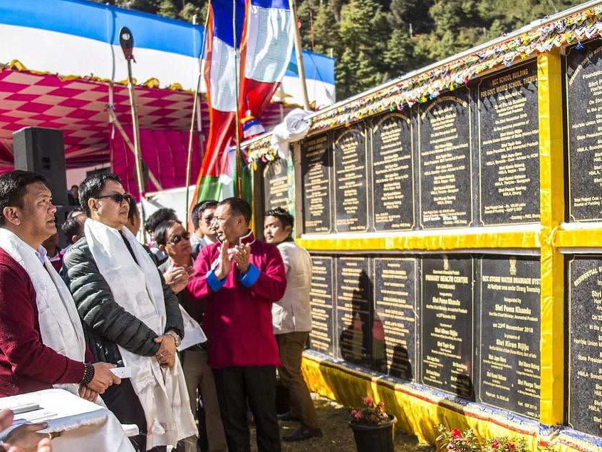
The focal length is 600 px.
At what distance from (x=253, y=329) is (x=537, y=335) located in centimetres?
173

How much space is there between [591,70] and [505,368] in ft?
6.13

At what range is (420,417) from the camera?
4473 millimetres

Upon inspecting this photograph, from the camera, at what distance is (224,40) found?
6640mm

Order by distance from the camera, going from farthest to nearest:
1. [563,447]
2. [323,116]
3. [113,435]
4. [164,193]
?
1. [164,193]
2. [323,116]
3. [563,447]
4. [113,435]

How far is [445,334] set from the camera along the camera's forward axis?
437cm

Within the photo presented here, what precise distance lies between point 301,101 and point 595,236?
7.50 m

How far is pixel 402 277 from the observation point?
15.9 feet

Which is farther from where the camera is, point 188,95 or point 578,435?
point 188,95

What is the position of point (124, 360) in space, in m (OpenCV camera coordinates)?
(-0.92, 0.70, 3.09)

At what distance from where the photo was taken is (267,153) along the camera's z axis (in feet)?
21.5

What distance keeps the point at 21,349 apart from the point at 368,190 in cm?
353

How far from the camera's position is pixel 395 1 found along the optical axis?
58.6 metres

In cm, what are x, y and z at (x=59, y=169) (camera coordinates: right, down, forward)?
(-202, -47, 502)

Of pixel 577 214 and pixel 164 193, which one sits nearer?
pixel 577 214

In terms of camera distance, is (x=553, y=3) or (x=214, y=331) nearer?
(x=214, y=331)

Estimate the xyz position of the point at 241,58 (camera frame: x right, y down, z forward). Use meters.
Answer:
(-0.62, -1.76, 6.36)

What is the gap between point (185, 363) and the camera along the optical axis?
14.1 ft

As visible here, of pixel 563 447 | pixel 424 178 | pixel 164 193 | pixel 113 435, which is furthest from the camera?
pixel 164 193

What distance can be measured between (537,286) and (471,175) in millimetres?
945

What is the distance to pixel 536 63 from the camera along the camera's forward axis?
144 inches

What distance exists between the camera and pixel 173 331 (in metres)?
3.34

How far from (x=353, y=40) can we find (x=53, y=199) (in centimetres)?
4486
